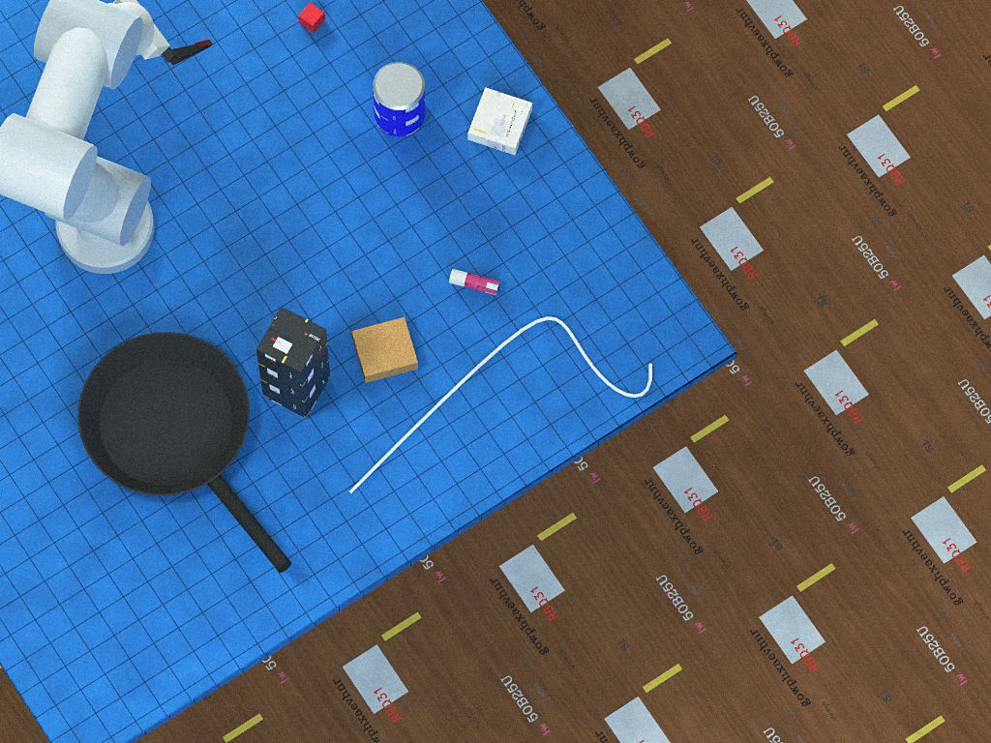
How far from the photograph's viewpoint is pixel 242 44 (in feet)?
17.335

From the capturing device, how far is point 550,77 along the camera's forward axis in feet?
20.389

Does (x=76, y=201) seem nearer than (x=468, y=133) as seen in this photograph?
Yes

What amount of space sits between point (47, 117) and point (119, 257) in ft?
1.527

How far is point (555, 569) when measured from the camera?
5.944m

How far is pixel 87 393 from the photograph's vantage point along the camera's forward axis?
16.651 ft

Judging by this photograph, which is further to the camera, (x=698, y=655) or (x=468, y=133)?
(x=698, y=655)

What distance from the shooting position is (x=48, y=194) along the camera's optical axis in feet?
15.250

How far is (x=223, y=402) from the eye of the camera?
5109 millimetres

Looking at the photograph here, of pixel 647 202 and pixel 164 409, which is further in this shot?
pixel 647 202

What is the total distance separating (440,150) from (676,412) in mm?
962

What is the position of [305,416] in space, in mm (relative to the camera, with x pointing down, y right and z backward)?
(63, -267, -5100)

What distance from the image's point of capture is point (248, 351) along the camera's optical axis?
16.856 feet

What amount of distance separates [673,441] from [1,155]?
1.698 m

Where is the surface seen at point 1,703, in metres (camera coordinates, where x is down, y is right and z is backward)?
(0.536, -0.797, -5.860)

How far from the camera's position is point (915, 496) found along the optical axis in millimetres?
5993

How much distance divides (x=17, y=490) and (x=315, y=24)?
31.76 inches
